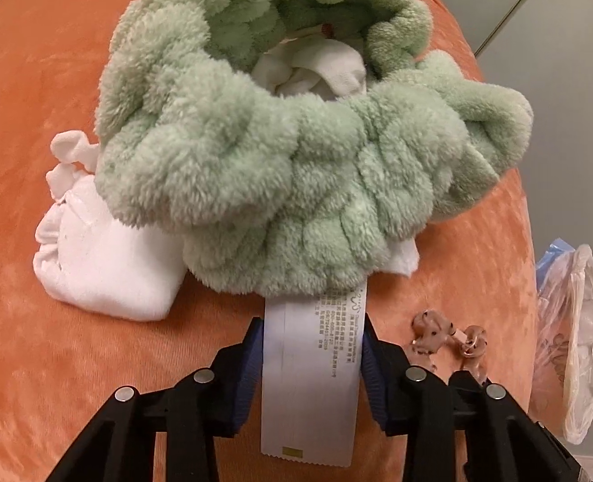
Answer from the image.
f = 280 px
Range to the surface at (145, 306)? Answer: around 9 cm
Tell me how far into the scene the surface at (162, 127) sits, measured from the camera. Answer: around 5 cm
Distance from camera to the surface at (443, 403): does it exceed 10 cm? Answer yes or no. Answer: no
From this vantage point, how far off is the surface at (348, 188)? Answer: around 8 cm
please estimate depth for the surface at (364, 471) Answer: around 11 cm
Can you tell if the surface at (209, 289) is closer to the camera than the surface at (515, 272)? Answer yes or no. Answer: yes
